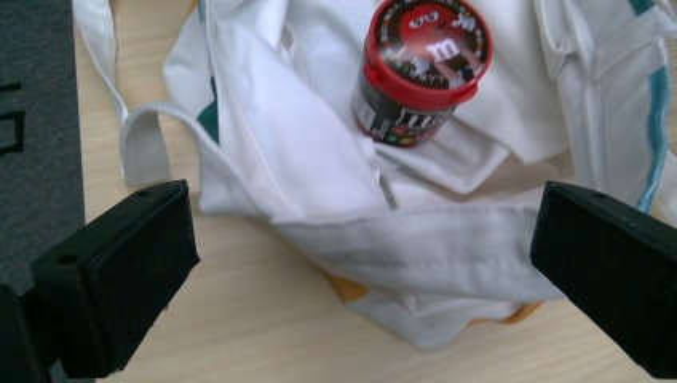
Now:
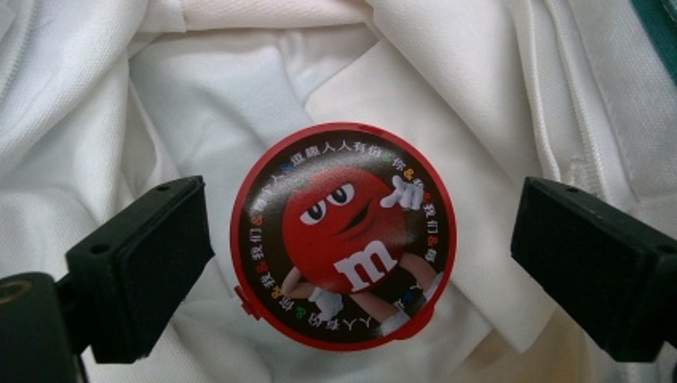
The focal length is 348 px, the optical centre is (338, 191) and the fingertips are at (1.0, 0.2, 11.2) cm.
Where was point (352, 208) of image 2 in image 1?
[437, 23]
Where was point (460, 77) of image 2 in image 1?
out of view
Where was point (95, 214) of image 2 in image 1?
[271, 44]
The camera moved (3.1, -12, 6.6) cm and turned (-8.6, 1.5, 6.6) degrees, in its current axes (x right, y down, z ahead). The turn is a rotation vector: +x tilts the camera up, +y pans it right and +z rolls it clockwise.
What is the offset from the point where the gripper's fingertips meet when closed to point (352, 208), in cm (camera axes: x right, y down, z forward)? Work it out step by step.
Same point in image 1: (437, 23)
Lens distortion: small
Corrected for the turn = (437, 23) rotated by (8.6, -1.5, -6.6) degrees = (411, -57)
Parallax in y = -57 - 208 = -265 px
Pixels from centre = -57 - 191 = -248 px
Depth = (focal length * move down - pixels from centre * move ahead) / parallax = (348 * (-12) - (-248) * 6.6) / (-265) = (-4176 - (-1636.8)) / (-265) = -2539.2 / (-265) = 9.6 cm
Right of the camera = (x - centre x) * depth / focal length = (352 - 338) * 9.6 / 348 = 0.4 cm
Down from the camera = (y - centre y) * depth / focal length = (208 - 191) * 9.6 / 348 = 0.5 cm
Offset = (right, down, depth) - fingertips = (0.4, 0.5, 9.6) - (1.0, 0.2, 11.2) = (-0.6, 0.3, -1.6) cm
Between the fingers? yes
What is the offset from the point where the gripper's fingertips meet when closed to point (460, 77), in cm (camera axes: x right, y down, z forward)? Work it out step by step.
Same point in image 1: out of view, so can't triangulate
Depth by eye ≈ 15.1 cm
Right of the camera = (x - centre x) * depth / focal length = (460 - 338) * 15.1 / 348 = 5.3 cm
Down from the camera = (y - centre y) * depth / focal length = (77 - 191) * 15.1 / 348 = -4.9 cm
Offset = (right, down, depth) - fingertips = (5.3, -4.9, 15.1) - (1.0, 0.2, 11.2) = (4.3, -5.1, 3.9) cm
Between the fingers? no
